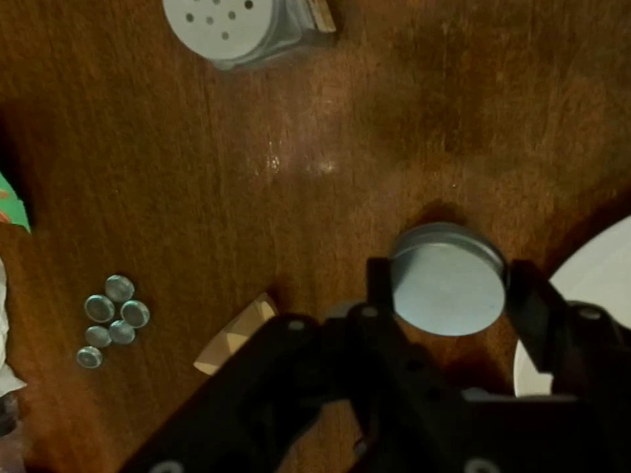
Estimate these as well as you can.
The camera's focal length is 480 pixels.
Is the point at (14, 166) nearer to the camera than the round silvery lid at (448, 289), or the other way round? the round silvery lid at (448, 289)
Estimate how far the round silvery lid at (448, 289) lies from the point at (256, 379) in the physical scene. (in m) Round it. 0.08m
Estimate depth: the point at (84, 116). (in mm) 310mm
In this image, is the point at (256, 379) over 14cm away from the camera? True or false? false
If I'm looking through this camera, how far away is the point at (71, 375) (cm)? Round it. 39cm
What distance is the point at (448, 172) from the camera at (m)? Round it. 0.28m
